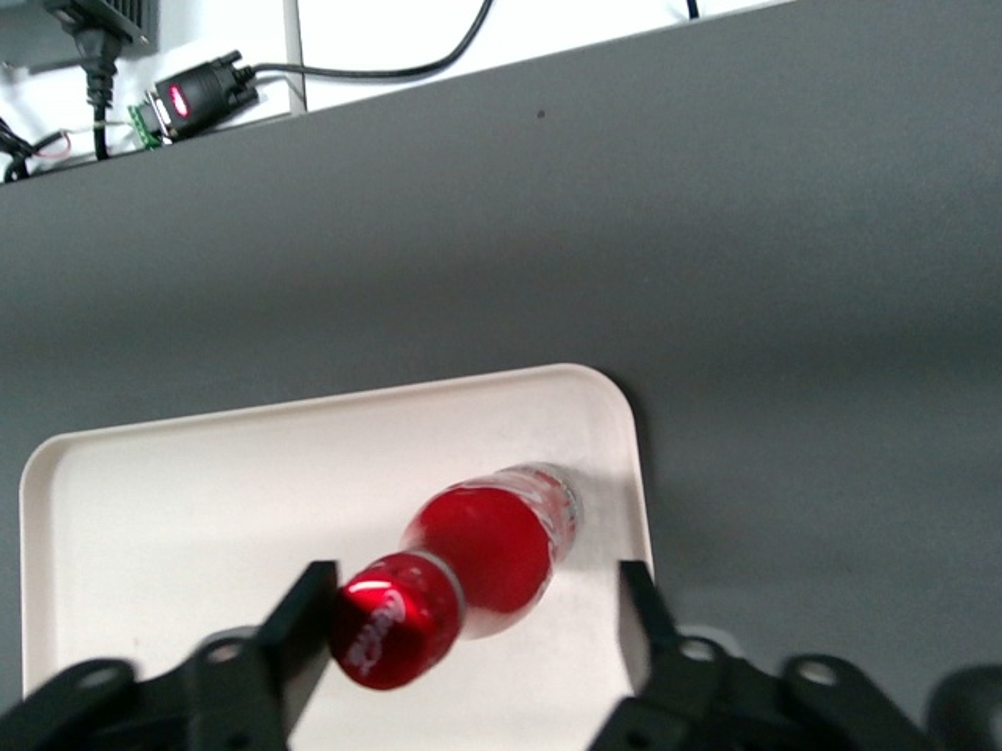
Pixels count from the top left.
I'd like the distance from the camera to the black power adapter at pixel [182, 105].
367 mm, roughly.
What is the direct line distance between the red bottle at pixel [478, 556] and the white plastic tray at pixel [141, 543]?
About 284 mm, straight-line.
